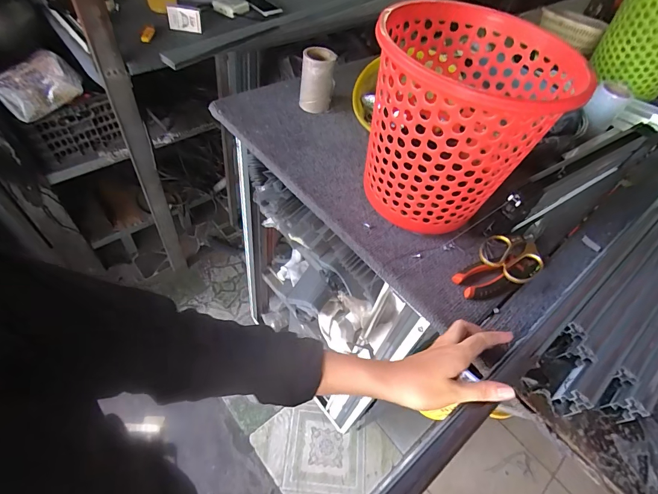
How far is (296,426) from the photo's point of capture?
1.29 m

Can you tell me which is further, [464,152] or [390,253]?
[390,253]

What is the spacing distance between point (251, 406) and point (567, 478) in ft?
3.82

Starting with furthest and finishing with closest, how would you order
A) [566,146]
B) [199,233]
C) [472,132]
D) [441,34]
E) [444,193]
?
[199,233]
[566,146]
[441,34]
[444,193]
[472,132]

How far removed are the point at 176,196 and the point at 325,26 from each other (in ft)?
2.95

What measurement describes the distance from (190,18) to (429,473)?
110.3 cm

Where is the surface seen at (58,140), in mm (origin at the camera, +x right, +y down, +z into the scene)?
(-774, -303, 1029)

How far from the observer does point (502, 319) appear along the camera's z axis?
19.26 inches

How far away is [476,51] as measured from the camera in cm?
52.8

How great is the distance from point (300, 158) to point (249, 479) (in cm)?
110.8

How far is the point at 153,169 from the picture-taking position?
1090 mm

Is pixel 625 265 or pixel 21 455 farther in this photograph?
pixel 625 265

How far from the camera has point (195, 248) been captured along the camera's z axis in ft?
5.42

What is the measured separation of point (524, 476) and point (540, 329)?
4.056ft

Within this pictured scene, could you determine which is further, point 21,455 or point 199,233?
point 199,233

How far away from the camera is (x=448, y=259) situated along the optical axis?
538 millimetres

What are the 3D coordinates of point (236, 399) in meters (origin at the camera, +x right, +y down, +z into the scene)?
(-0.334, 0.551, 1.298)

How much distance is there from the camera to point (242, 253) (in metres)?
1.70

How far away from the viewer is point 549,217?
2.067 feet

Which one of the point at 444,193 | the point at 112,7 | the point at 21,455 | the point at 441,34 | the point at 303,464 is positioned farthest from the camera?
the point at 303,464

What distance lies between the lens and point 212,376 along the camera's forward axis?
375 millimetres

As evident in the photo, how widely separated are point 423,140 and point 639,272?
380 millimetres

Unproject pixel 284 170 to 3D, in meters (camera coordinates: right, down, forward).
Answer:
(-0.075, -0.128, 0.603)
